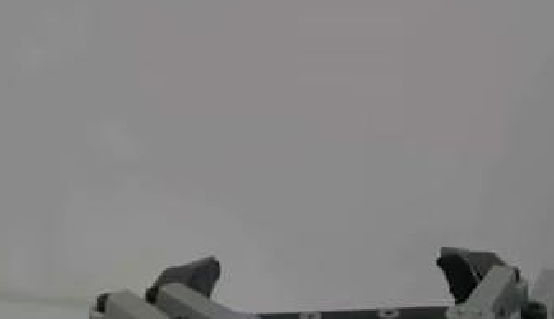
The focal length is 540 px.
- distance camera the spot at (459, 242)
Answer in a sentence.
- I'd say 57 cm.
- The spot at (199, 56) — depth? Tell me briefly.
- Roughly 56 cm from the viewpoint.
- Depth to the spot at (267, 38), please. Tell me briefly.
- About 55 cm from the camera.
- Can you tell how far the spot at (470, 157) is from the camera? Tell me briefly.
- Estimated at 55 cm.
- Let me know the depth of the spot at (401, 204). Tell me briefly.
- Maybe 57 cm.
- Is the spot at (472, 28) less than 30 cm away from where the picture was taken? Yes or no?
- no
